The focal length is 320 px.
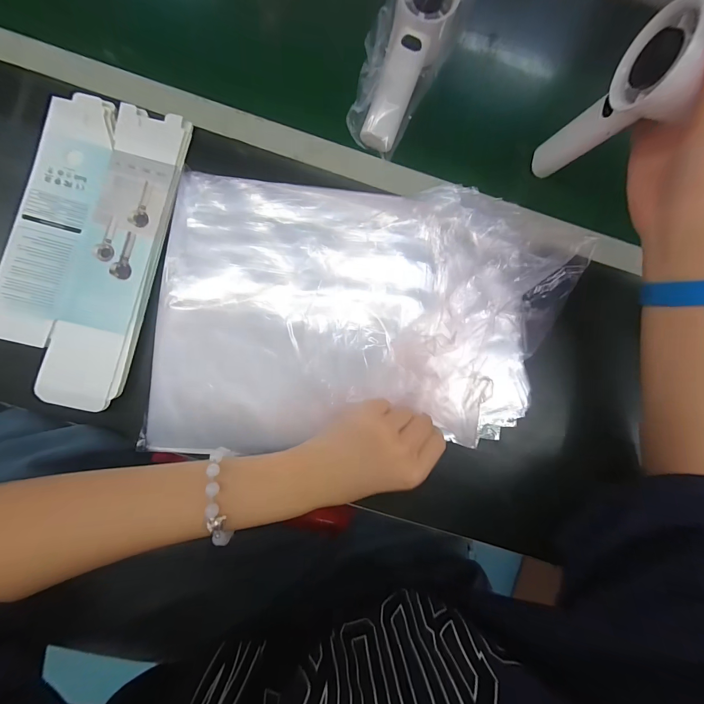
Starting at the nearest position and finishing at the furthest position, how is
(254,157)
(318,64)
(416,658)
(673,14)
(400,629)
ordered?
1. (673,14)
2. (416,658)
3. (400,629)
4. (254,157)
5. (318,64)

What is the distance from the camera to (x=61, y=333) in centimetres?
28.1

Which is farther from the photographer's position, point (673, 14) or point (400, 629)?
point (400, 629)

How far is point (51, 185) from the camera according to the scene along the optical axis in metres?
0.287

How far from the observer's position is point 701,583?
7.09 inches

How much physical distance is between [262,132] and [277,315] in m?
0.198

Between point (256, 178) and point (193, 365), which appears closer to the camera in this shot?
point (193, 365)

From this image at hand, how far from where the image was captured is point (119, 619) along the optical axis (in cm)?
24.5

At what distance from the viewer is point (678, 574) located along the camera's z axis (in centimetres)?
19.1

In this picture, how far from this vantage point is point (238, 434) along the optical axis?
290 millimetres

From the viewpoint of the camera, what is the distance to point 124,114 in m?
0.298

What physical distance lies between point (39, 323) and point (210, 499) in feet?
0.761

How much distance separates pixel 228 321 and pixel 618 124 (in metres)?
0.353

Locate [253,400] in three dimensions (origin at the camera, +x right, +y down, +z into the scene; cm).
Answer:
(-8.9, 4.4, 28.6)

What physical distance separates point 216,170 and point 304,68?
0.763 ft

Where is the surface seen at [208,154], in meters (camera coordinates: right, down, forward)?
(-0.141, -0.194, 0.312)

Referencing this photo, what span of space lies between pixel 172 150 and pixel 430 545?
0.551m

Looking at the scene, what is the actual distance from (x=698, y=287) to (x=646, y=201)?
0.256 feet

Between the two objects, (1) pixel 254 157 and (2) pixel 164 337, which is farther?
(1) pixel 254 157

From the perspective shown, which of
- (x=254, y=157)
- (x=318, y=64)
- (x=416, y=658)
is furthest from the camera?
(x=318, y=64)

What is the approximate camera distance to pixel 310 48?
41.1 cm

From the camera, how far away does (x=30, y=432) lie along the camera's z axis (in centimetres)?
24.3

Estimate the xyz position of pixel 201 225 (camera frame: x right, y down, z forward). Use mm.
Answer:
(-139, -117, 293)
